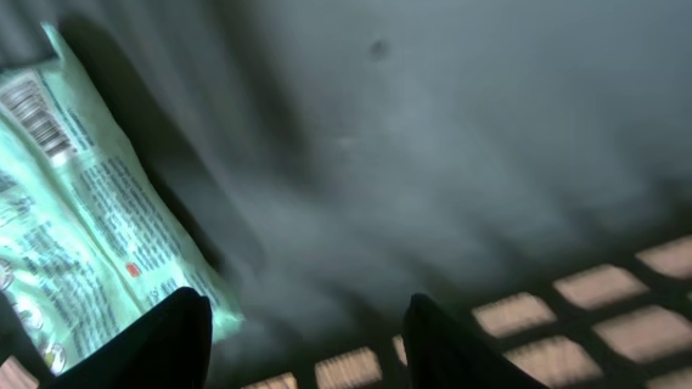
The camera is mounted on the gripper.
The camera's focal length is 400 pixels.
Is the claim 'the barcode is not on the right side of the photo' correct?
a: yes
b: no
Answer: a
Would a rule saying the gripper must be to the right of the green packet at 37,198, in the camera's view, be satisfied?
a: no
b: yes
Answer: b
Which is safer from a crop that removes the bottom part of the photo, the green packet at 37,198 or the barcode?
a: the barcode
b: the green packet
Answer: a
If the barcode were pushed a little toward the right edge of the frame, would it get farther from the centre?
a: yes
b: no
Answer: b
